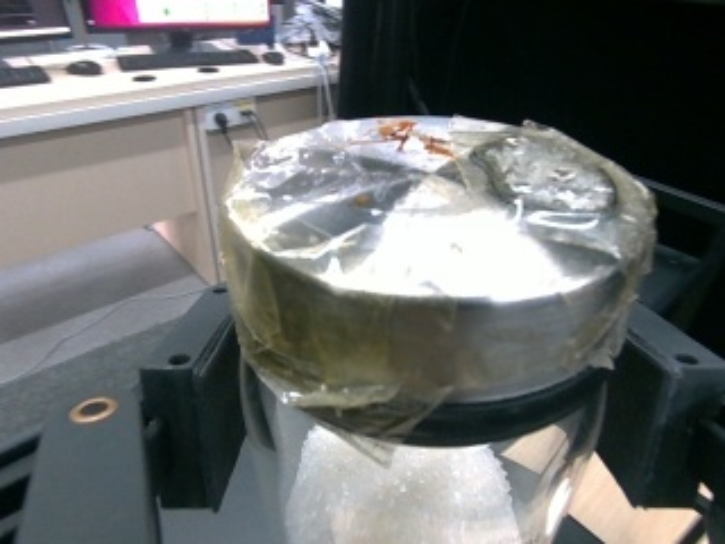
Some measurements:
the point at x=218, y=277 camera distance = 6.0 ft
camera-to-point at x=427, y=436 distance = 0.2 ft
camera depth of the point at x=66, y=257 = 6.5 ft
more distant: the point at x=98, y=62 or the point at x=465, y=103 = the point at x=98, y=62
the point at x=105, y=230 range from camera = 5.0 ft
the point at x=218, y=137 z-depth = 5.2 ft
